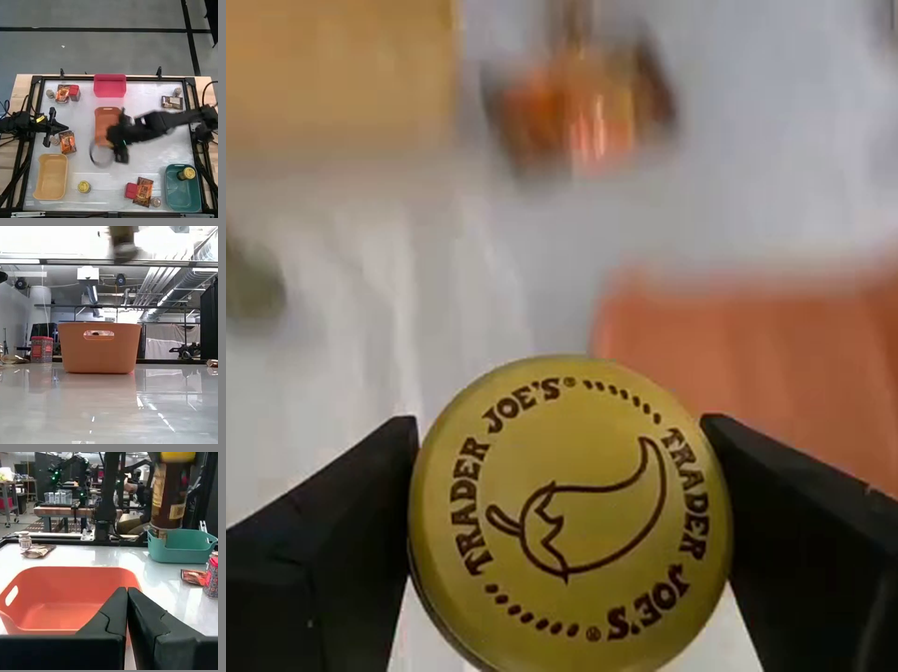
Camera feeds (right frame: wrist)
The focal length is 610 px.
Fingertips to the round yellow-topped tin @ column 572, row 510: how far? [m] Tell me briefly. My estimate: 0.021 metres.
